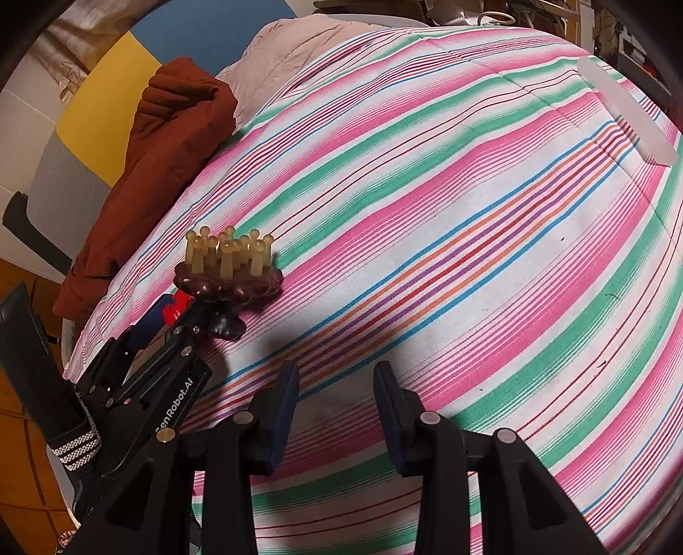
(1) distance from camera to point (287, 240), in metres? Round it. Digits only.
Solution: 0.17
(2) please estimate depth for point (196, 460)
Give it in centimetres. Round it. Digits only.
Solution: 6
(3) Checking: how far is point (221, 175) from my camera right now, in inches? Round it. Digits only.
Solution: 9
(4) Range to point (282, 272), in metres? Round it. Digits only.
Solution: 0.16
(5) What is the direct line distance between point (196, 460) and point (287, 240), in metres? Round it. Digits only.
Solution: 0.14
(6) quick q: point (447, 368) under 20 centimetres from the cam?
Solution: yep
